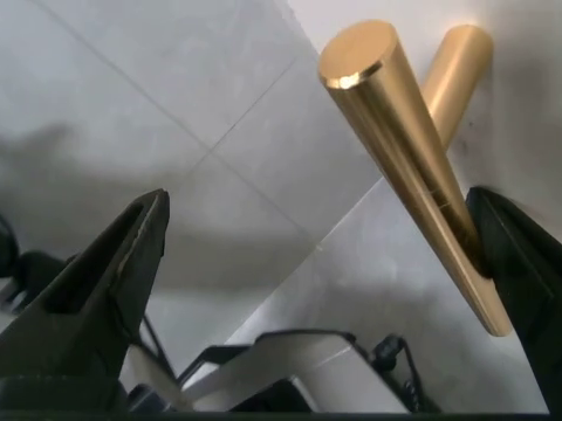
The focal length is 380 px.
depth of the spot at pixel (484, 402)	61.3 cm
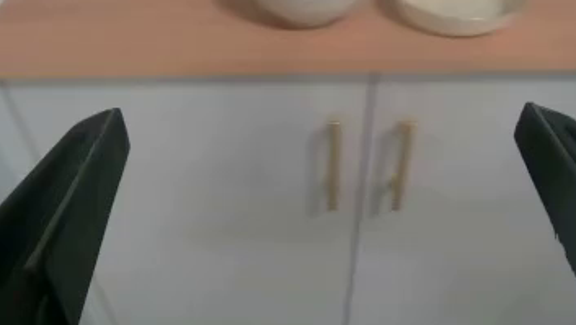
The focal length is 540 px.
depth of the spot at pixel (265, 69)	49.0 cm
